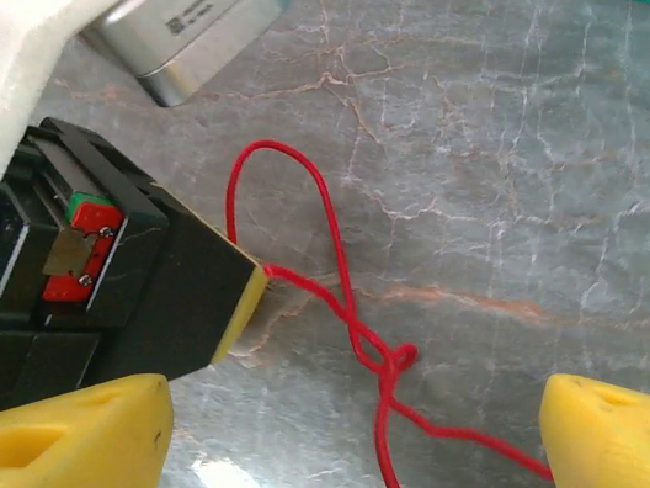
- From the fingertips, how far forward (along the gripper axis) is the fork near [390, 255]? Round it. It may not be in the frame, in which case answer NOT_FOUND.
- NOT_FOUND
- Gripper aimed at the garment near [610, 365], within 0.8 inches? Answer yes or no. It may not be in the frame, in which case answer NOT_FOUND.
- NOT_FOUND
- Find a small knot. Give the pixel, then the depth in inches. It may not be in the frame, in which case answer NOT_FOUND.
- [384, 359], 6 inches
